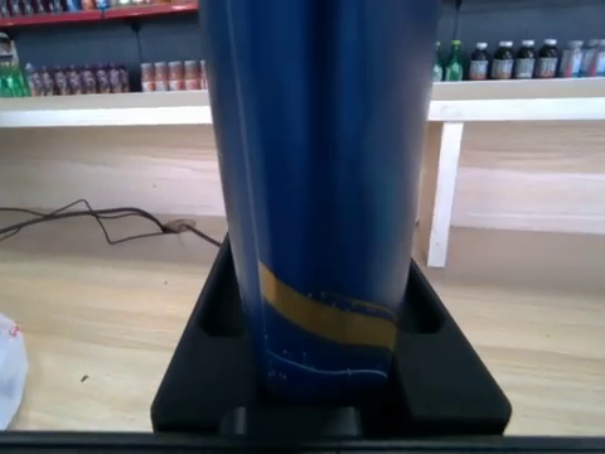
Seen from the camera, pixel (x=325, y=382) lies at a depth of 65 millimetres.
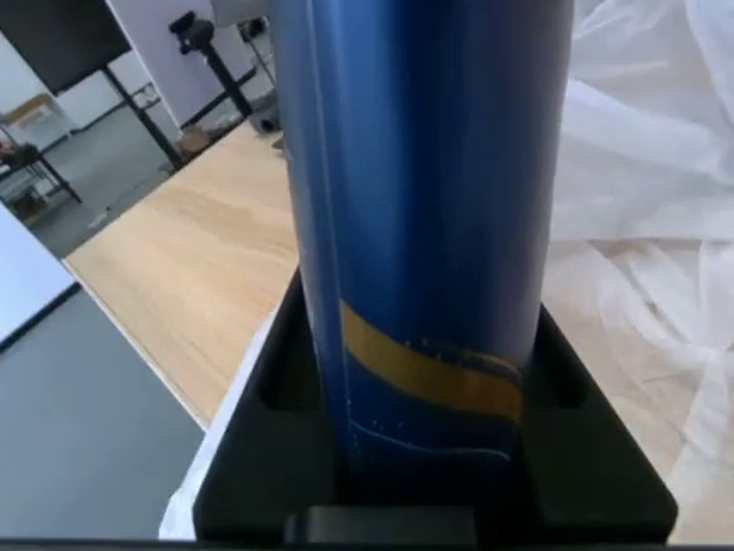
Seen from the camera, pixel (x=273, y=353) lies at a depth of 87 millimetres.
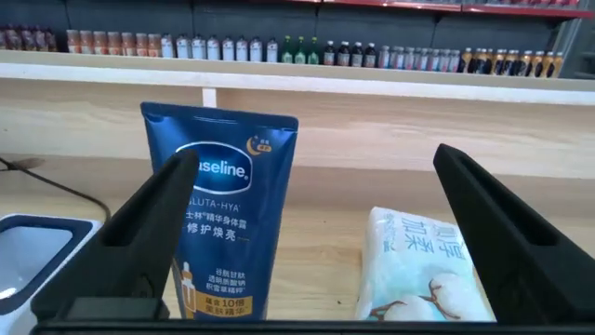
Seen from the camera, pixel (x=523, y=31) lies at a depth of 1657 millimetres.
